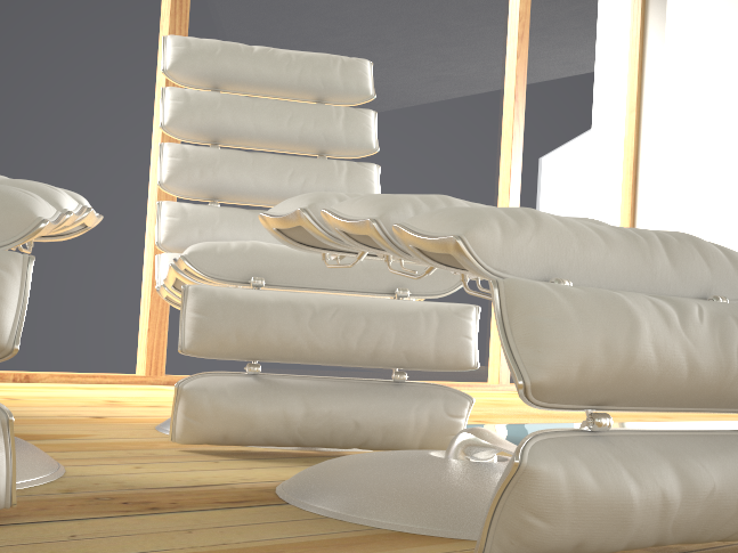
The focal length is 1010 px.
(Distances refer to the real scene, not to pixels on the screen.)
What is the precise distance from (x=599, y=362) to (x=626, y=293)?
111mm

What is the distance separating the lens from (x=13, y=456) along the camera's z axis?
42.6 inches

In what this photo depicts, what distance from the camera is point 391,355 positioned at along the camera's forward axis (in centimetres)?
185

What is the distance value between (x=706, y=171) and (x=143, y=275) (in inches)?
137

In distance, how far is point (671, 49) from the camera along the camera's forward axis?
18.0 feet

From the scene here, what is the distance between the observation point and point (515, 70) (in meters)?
4.86

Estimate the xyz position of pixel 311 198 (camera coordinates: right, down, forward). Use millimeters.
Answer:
(-79, -106, 1387)

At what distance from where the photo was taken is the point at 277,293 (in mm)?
1812

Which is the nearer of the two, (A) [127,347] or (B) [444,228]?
(B) [444,228]

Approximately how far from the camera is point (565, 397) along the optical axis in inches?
41.4

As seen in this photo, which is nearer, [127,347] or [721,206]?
[127,347]

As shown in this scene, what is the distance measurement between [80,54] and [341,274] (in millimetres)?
1873

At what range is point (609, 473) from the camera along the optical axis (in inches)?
41.4

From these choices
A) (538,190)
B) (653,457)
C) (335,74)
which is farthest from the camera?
(538,190)

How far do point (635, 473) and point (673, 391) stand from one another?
111 millimetres

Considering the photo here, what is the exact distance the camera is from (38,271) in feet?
10.7

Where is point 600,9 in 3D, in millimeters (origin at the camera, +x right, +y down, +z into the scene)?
(1186, -1373, 5329)

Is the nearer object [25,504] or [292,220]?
[25,504]

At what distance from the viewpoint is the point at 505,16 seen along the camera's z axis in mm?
4834

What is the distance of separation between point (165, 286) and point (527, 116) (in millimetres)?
3146

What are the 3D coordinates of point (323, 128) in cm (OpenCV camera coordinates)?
(-12, -38, 257)

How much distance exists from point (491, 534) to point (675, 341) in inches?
11.5

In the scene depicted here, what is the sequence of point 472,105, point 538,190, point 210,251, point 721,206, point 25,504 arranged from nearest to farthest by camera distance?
1. point 25,504
2. point 210,251
3. point 472,105
4. point 538,190
5. point 721,206
